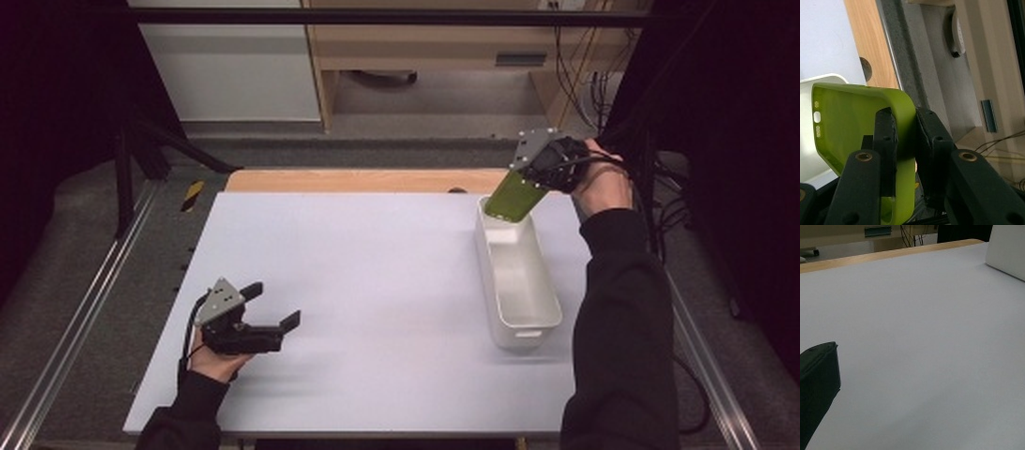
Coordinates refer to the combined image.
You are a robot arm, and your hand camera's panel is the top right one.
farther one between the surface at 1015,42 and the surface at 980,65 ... the surface at 980,65
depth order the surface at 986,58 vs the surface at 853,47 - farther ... the surface at 986,58
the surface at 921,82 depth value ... 1.5 m
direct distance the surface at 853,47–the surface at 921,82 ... 1.2 m
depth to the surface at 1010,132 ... 1.3 m
